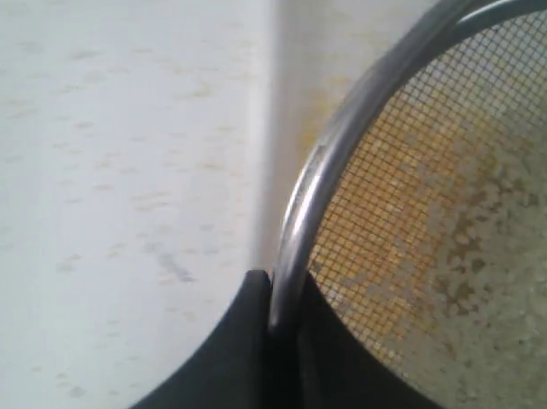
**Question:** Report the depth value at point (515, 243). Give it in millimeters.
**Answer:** The camera is 186 mm from point (515, 243).

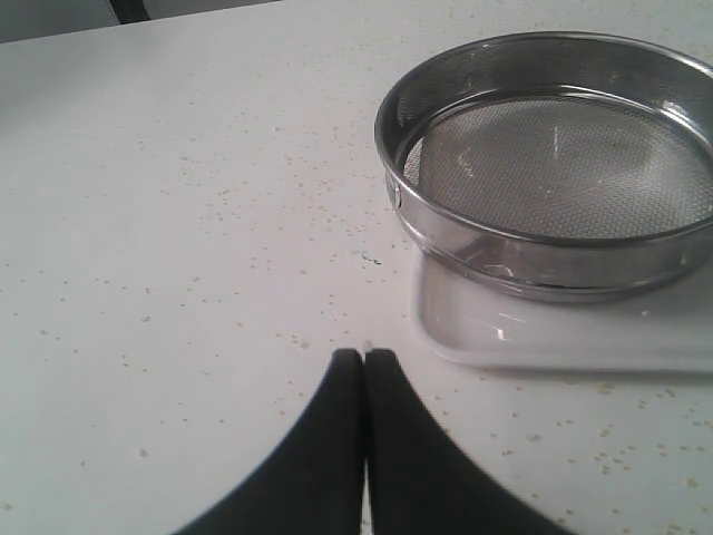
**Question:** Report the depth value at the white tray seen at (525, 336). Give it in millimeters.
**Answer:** The camera is 273 mm from the white tray seen at (525, 336).

